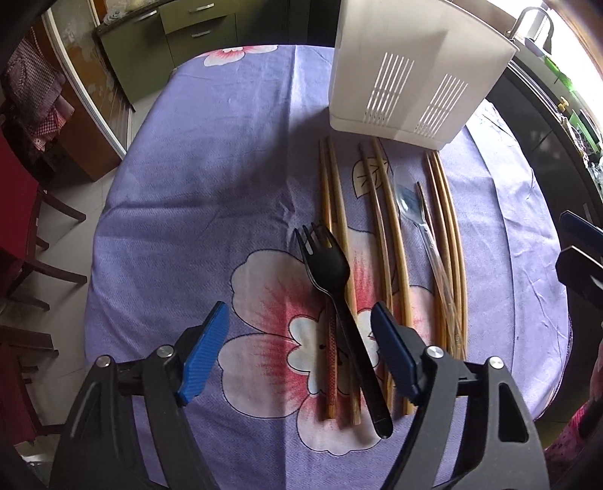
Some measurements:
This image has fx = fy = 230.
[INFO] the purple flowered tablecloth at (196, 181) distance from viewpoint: 17.8 centimeters
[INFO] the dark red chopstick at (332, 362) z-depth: 13.8 centimeters
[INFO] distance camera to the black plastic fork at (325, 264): 14.6 centimeters
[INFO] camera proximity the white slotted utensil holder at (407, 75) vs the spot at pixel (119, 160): the white slotted utensil holder at (407, 75)
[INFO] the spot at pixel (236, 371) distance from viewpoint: 13.4 centimeters
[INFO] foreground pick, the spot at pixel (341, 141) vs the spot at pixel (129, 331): the spot at pixel (129, 331)
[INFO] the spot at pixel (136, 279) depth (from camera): 14.9 centimeters
